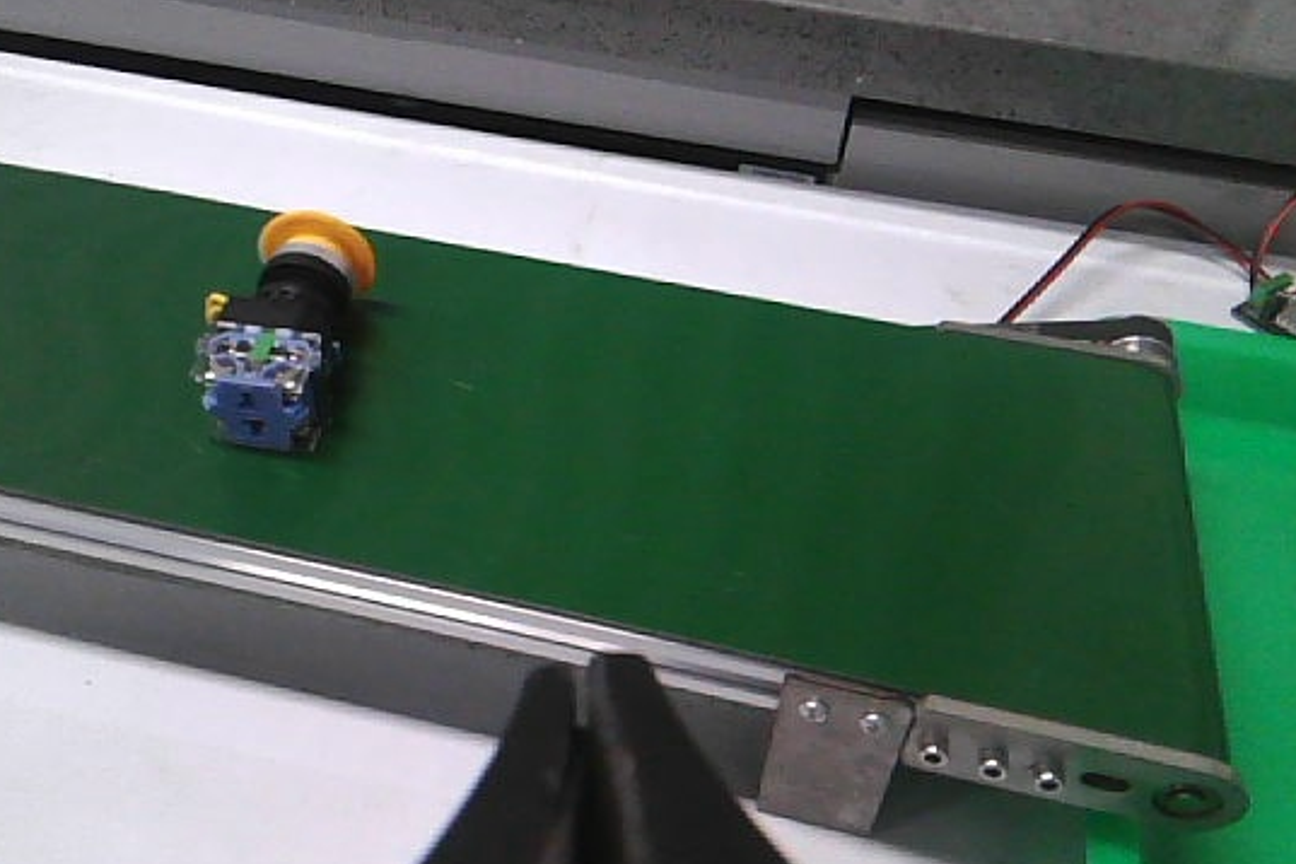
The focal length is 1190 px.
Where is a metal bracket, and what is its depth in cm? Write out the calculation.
Position in the image: (838, 734)
Endpoints: (770, 739), (895, 767)
Apparent size = sqrt((895 - 770)^2 + (767 - 739)^2) = 128 px
True size ≈ 3.4 cm
Depth = focal length * true size / apparent size = 1190 * 3.4 / 128 = 31.6 cm
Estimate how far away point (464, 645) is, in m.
0.334
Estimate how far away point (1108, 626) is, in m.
0.321
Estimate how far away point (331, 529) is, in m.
0.337
